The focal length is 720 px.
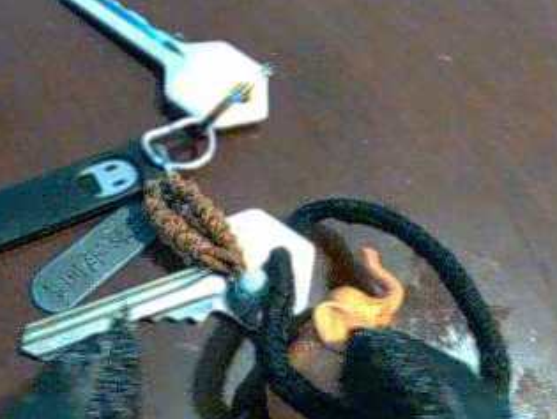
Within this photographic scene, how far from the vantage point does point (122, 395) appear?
89mm

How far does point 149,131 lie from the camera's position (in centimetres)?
15.1

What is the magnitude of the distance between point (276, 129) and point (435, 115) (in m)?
0.040

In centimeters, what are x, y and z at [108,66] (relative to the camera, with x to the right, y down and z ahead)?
(-3.8, -3.2, 15.8)

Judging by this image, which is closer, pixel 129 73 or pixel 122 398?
pixel 122 398

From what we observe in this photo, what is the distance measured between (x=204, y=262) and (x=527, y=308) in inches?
2.60

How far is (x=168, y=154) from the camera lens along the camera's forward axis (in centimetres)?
14.7

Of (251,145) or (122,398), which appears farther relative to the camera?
(251,145)

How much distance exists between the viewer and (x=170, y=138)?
0.152m

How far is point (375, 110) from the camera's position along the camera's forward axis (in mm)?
168

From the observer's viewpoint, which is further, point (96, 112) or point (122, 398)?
point (96, 112)

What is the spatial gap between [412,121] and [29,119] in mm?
85

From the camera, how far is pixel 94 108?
15.0 centimetres

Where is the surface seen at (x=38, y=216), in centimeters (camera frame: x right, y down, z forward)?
(-4.4, 0.1, 12.8)

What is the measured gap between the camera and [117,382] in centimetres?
9.0

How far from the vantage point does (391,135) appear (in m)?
0.165

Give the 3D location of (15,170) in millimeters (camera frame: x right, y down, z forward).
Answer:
(-51, -8, 136)

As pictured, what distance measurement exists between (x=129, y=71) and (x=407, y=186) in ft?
0.214

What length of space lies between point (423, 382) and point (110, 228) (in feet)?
0.228

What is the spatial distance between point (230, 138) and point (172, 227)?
1.11 inches

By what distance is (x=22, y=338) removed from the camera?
0.384 ft
